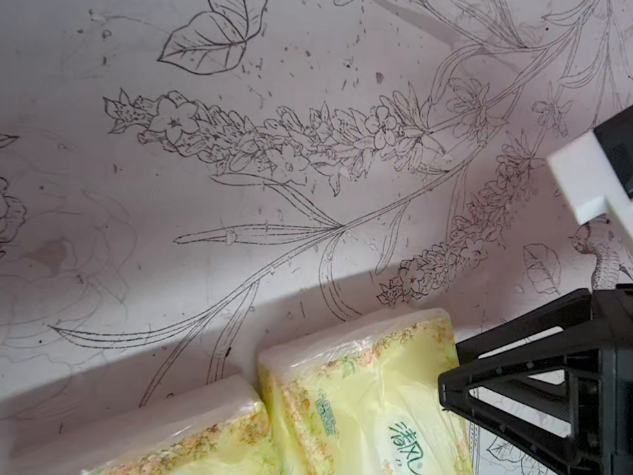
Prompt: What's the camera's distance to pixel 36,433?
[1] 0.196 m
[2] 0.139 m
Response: 1

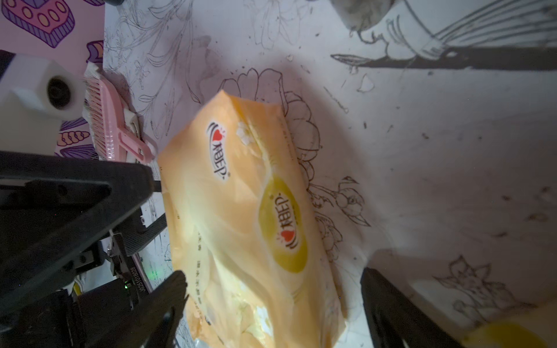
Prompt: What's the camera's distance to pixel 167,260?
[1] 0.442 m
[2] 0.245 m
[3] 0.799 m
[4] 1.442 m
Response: 2

